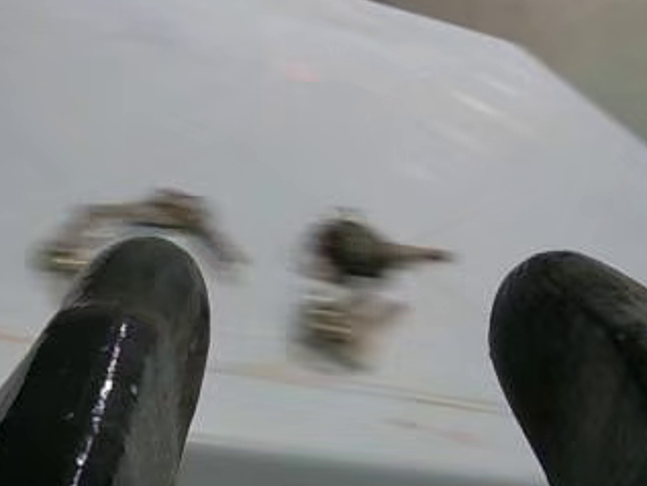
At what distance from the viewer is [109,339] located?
7.2 cm

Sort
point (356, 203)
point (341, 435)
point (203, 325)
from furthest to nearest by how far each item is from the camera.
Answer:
point (356, 203), point (341, 435), point (203, 325)

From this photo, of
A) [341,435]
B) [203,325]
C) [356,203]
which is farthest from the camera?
[356,203]

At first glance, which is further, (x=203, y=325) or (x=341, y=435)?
(x=341, y=435)

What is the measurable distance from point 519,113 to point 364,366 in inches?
19.46

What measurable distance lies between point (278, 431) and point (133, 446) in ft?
0.587

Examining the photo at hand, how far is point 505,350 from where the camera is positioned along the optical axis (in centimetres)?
10.4

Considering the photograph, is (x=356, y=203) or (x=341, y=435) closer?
(x=341, y=435)

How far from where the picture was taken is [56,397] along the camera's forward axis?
2.57 inches

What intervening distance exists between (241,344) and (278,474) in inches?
1.94

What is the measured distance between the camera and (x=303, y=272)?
32.6 cm

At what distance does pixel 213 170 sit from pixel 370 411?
0.534ft

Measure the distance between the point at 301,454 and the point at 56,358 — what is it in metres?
0.176

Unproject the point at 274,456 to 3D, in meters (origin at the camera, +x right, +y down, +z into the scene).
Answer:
(-0.014, 0.060, 0.235)

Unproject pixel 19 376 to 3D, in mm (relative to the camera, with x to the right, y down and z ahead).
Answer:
(-26, 11, 70)

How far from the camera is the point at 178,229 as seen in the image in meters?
0.319

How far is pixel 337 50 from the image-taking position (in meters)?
0.713

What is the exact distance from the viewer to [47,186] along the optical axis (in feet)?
1.044

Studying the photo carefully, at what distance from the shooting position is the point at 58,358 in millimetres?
70

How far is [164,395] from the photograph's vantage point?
0.077m

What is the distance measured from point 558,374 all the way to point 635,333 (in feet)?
0.046

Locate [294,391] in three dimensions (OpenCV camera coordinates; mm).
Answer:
(-9, 46, 260)
